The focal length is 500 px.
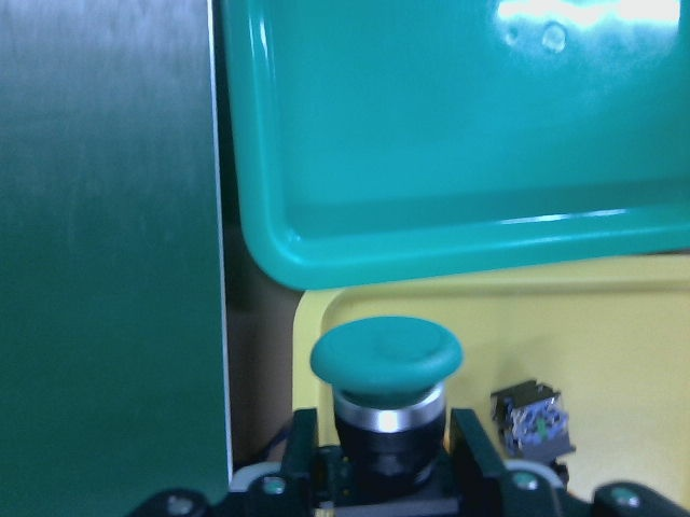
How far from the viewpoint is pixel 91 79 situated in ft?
0.61

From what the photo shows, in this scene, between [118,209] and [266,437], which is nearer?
[118,209]

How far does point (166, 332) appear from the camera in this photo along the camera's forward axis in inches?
7.93

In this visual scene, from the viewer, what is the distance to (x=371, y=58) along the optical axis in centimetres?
27.5

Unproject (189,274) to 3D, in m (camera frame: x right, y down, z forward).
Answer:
(-0.065, 0.008, 0.201)

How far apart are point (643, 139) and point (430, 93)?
0.488 feet

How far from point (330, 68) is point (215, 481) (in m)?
0.21

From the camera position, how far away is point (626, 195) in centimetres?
32.3

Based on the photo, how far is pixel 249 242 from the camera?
0.24 meters

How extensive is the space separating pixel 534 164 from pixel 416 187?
7.7 cm

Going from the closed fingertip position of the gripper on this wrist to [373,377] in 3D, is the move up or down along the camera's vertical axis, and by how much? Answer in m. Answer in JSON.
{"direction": "up", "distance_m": 0.030}

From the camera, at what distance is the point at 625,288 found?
0.33m

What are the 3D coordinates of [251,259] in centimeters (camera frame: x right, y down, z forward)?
(-5.5, 0.2, 27.5)

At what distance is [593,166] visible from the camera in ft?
1.03

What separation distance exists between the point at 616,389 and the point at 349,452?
0.28m

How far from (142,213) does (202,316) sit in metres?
0.05

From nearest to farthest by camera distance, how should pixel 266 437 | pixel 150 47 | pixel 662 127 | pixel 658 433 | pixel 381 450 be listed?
pixel 381 450 → pixel 150 47 → pixel 266 437 → pixel 662 127 → pixel 658 433

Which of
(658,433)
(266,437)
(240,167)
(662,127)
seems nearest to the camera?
(240,167)

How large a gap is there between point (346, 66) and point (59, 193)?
0.521 feet

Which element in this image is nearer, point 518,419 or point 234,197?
point 234,197

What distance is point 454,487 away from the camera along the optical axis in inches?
4.84

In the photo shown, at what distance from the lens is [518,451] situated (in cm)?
29.6

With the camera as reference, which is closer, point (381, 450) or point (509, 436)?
point (381, 450)

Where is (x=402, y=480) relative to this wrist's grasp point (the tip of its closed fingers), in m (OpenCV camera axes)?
(0.001, -0.006, -0.040)

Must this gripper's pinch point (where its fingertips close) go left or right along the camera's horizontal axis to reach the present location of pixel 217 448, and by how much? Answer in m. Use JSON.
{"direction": "left", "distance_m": 0.068}

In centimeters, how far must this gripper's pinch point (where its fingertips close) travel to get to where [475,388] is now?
16.9

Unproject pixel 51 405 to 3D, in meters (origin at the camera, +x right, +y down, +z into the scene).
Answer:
(-0.118, 0.059, 0.195)
